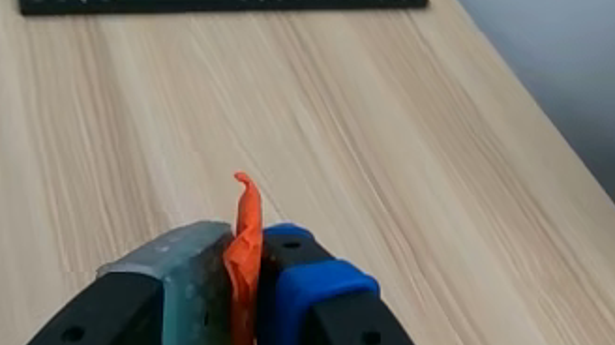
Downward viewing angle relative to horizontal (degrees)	46°
